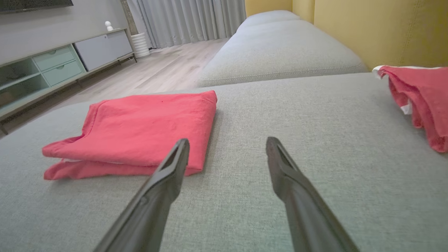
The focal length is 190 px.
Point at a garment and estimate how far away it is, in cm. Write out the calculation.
Position in the image: (139, 129)
Edge pixels: (56, 141), (211, 132)
Apparent size = sqrt((211 - 56)^2 + (141 - 132)^2) = 155 px
True size ≈ 21.2 cm
Depth = focal length * true size / apparent size = 190 * 21.2 / 155 = 26.0 cm
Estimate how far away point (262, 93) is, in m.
0.36
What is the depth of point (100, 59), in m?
2.31
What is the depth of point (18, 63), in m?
1.56
